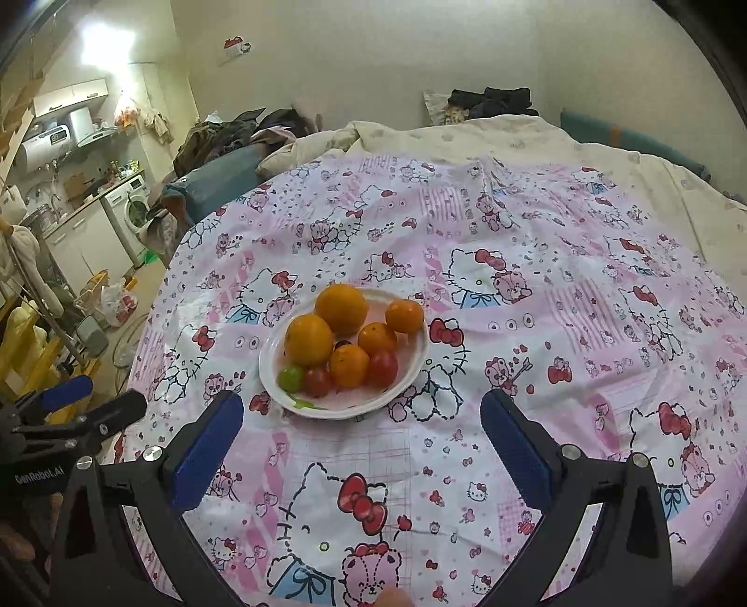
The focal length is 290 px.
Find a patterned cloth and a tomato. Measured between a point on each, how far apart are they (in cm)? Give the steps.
Patterned cloth: at (556, 296), depth ~ 30.4 cm
Tomato: at (382, 367), depth ~ 29.0 cm
Difference in the image plane ~ 23.7 cm
Depth difference = 30.4 - 29.0 = 1.4 cm
Distance = sqrt(difference in the image plane**2 + depth difference**2) = sqrt(23.7**2 + 1.4**2) = 23.7 cm
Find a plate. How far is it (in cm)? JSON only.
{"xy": [299, 401], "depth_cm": 28.8}
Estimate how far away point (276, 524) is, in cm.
19.6
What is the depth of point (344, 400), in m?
0.292
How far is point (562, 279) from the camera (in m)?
0.310
